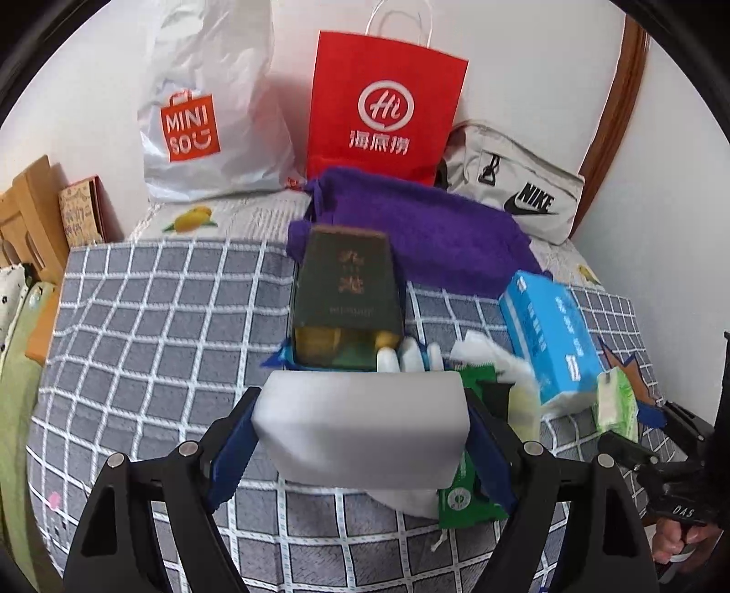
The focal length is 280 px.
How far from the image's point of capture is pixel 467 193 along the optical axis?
0.448 metres

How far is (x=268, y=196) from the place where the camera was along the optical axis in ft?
1.293

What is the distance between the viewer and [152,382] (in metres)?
0.193

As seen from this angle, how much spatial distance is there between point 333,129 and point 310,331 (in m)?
0.351

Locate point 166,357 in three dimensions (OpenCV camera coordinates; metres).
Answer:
(-0.176, 0.037, 0.210)

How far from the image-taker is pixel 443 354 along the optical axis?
0.265 metres

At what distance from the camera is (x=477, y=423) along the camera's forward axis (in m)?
0.087

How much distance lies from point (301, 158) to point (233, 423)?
0.478 metres

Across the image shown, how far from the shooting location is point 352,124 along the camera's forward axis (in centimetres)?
36.1

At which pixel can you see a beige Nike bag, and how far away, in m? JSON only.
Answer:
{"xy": [515, 187], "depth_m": 0.417}

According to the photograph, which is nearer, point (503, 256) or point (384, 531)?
point (384, 531)

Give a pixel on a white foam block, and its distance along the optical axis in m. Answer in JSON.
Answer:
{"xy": [360, 424], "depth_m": 0.092}

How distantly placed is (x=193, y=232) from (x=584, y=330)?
50.1cm

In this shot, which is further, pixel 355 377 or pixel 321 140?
pixel 321 140

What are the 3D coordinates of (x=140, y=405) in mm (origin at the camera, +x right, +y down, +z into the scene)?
(-187, 76, 175)

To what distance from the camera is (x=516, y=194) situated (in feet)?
1.387

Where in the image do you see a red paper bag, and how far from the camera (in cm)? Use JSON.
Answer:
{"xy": [383, 105], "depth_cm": 33.6}

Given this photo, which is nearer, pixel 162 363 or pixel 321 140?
pixel 162 363

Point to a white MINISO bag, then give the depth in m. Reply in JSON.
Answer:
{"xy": [205, 122], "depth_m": 0.251}

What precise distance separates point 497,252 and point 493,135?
0.756ft

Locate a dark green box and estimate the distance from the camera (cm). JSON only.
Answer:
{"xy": [348, 292], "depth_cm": 21.1}

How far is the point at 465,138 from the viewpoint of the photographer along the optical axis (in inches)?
16.06
